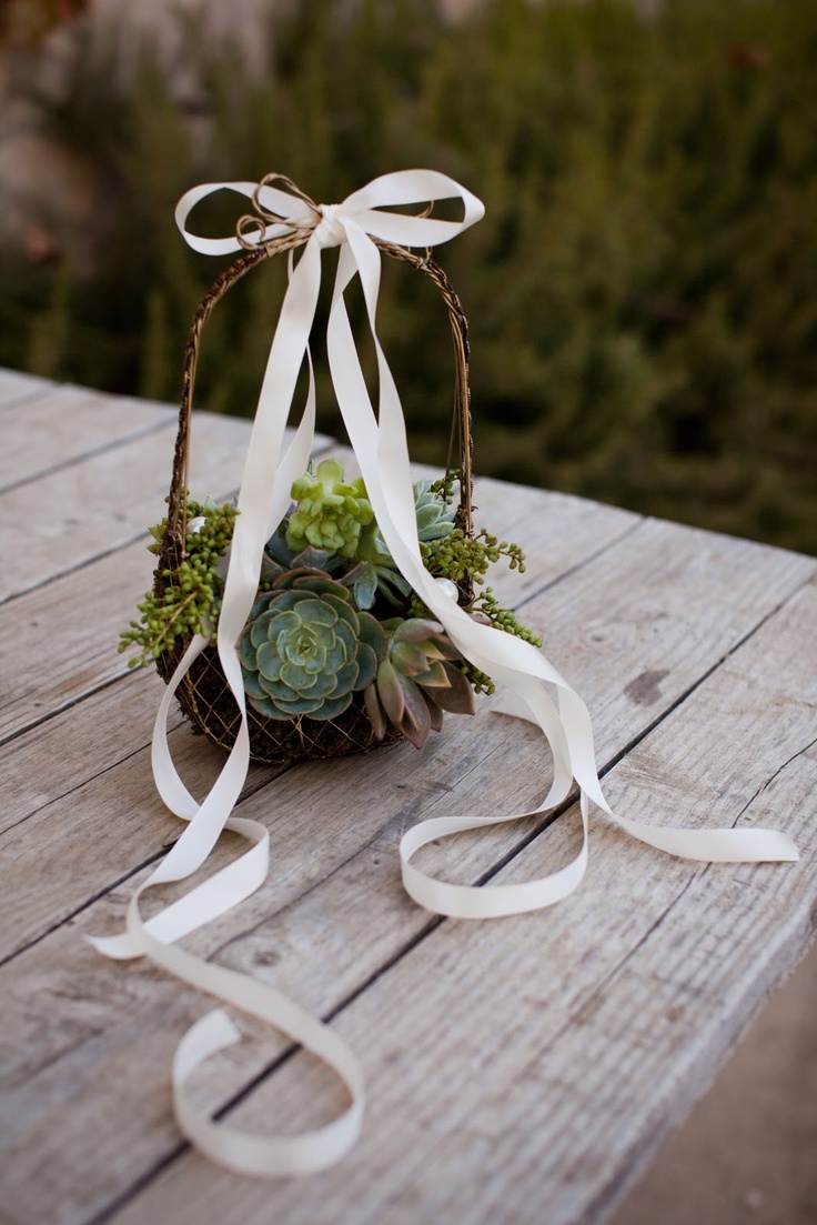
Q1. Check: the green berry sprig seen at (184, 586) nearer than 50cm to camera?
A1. no

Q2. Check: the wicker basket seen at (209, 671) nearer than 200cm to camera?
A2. yes

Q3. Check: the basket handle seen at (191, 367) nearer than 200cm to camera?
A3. yes

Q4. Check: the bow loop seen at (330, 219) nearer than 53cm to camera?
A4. no

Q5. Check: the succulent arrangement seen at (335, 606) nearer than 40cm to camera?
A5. no

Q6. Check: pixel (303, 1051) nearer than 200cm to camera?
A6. yes

